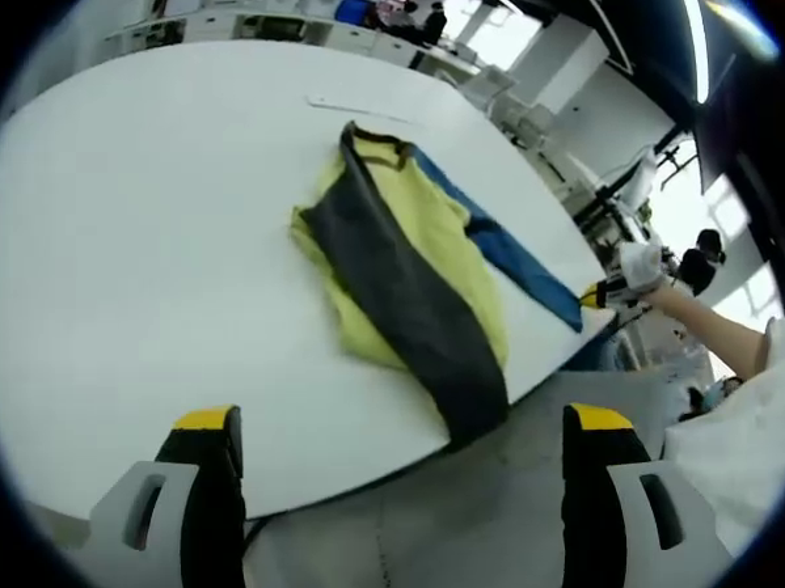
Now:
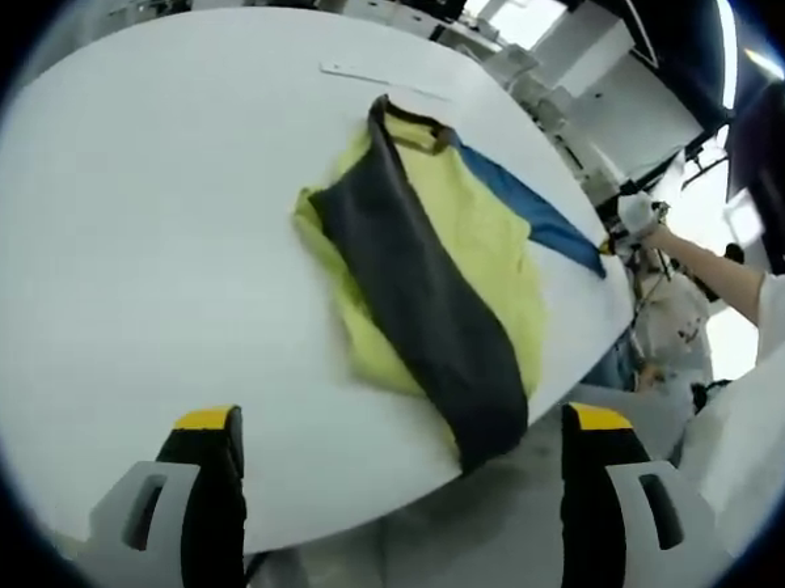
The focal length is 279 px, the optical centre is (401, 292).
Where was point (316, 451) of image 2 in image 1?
[310, 415]
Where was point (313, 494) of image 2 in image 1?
[307, 456]
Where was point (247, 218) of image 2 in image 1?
[251, 227]
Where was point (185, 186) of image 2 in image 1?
[198, 201]
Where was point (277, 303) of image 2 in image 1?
[278, 293]
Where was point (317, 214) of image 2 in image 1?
[308, 226]
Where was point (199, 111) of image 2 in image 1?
[205, 140]
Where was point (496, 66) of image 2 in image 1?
[474, 88]
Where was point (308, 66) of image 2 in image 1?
[297, 99]
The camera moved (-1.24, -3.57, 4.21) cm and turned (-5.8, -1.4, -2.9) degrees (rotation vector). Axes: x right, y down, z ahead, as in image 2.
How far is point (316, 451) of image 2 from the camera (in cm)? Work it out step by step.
Match in image 1: (310, 415)
Lens distortion: too large to triangulate
Depth: about 16.0 cm
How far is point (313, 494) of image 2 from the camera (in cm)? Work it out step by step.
Match in image 1: (307, 456)
Lens distortion: too large to triangulate
Depth: about 14.5 cm
